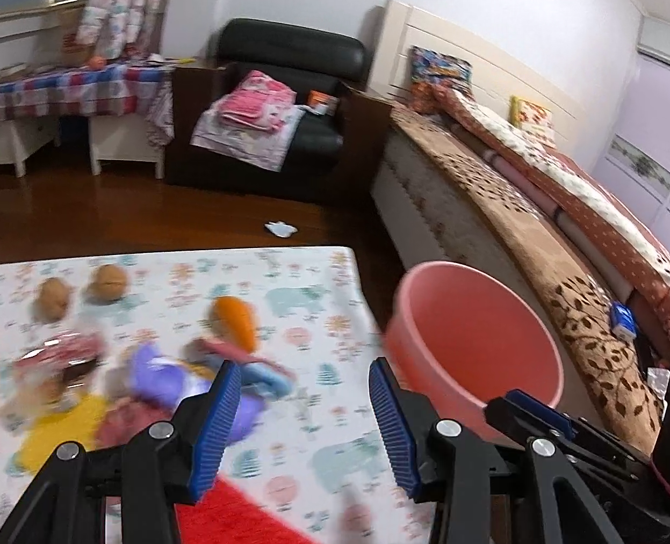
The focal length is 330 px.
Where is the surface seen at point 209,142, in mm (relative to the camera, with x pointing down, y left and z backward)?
(-510, 479, -1156)

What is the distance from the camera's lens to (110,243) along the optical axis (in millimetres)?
974

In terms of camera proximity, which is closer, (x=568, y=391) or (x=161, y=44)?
(x=568, y=391)

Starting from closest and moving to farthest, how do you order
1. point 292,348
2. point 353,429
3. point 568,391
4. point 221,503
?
point 221,503 < point 353,429 < point 292,348 < point 568,391

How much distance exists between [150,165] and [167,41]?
0.75m

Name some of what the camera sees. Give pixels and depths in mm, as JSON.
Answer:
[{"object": "checked cloth", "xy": [63, 92], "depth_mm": 895}, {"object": "crumpled white scrap", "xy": [281, 229], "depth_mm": 1261}, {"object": "red packet", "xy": [240, 538], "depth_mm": 143}, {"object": "black armchair", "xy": [289, 103], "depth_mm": 1295}]

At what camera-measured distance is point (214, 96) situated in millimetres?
1117

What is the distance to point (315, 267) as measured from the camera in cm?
36.7

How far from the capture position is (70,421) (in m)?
0.16

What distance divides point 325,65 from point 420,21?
0.64 m

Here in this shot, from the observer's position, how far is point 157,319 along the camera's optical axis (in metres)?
0.26

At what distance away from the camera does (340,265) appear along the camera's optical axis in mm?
378

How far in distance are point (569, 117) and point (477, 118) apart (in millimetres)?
1524

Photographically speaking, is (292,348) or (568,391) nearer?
(292,348)

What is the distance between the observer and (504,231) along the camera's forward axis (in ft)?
2.20

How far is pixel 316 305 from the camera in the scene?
13.04 inches

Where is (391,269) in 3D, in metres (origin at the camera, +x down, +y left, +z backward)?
(-0.011, -0.214, -1.251)

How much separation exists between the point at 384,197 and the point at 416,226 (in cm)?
30.6
